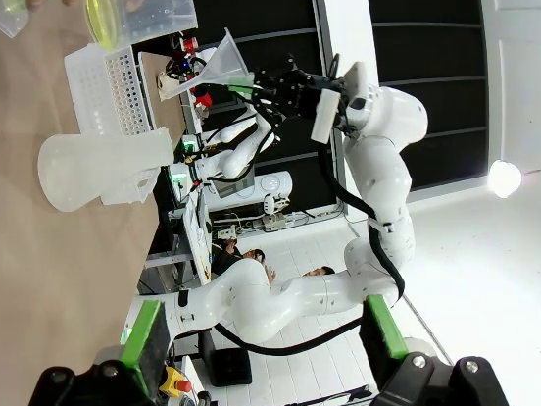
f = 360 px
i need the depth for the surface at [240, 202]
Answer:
I'd estimate 375.6 cm.
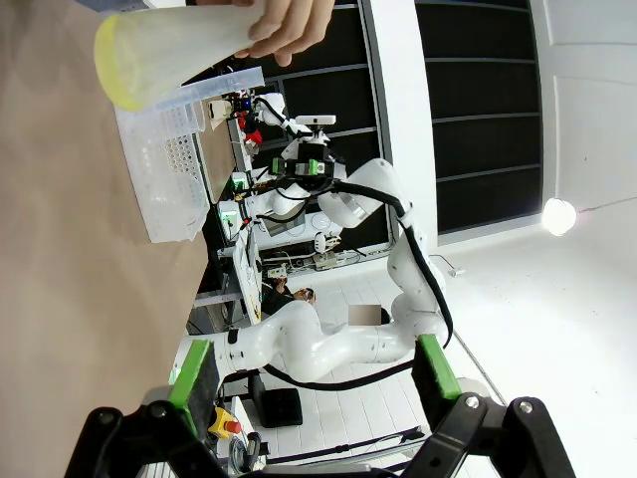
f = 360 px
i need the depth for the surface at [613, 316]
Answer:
I'd estimate 325.3 cm.
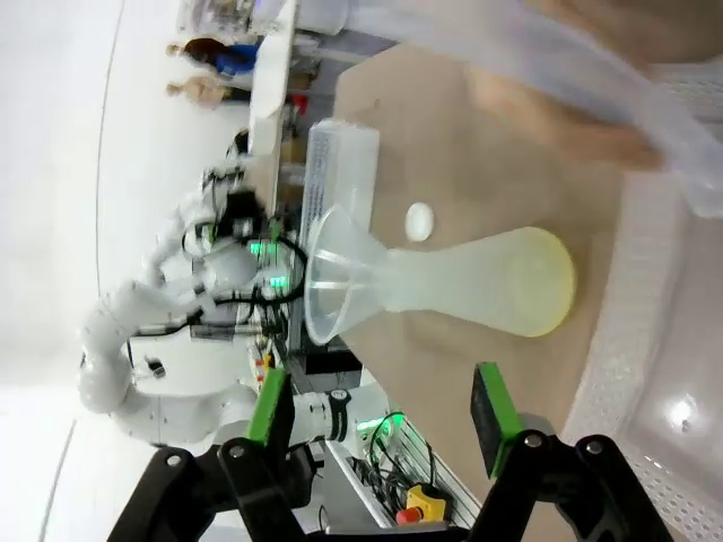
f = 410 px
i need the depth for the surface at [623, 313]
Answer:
I'd estimate 23.3 cm.
